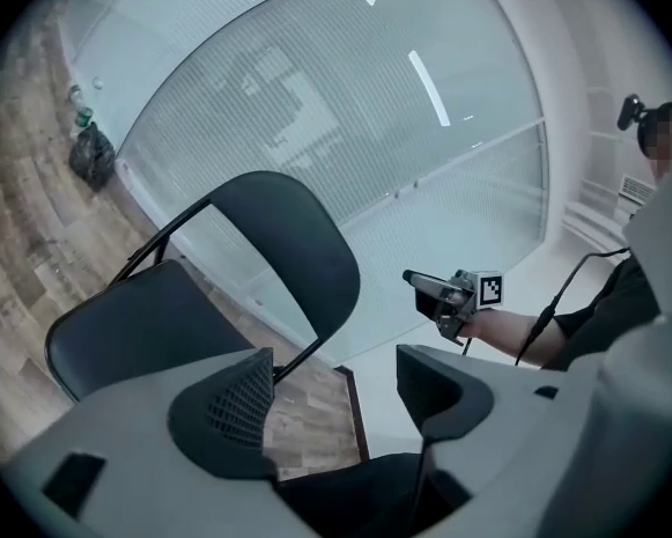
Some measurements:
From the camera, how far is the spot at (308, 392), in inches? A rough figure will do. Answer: about 47 in
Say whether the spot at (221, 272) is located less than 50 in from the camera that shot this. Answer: yes
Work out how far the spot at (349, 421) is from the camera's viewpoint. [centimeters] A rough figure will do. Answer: about 131 cm
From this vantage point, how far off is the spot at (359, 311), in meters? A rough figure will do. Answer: about 1.16 m
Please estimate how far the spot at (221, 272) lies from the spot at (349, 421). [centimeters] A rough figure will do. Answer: about 165 cm
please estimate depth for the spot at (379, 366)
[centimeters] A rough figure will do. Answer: about 147 cm
